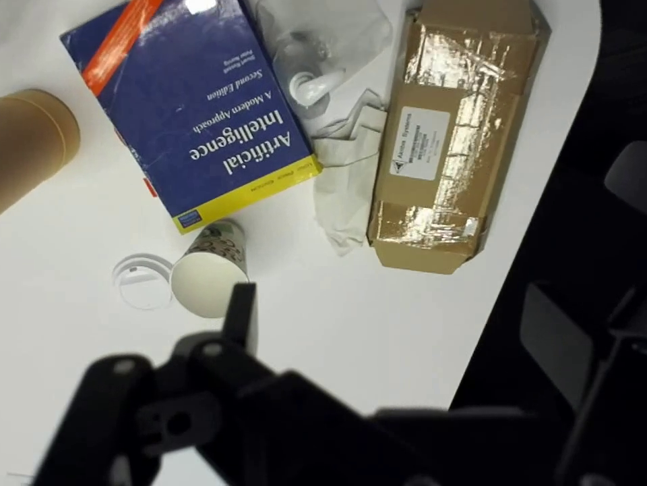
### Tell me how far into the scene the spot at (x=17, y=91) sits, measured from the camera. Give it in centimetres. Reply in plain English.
The spot at (x=17, y=91) appears at a camera distance of 53.0 cm.

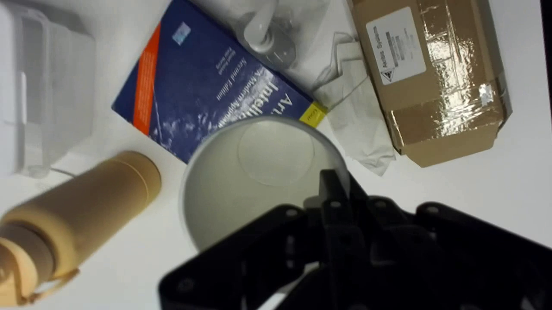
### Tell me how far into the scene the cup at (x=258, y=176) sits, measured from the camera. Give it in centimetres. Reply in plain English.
The cup at (x=258, y=176) appears at a camera distance of 21.8 cm.

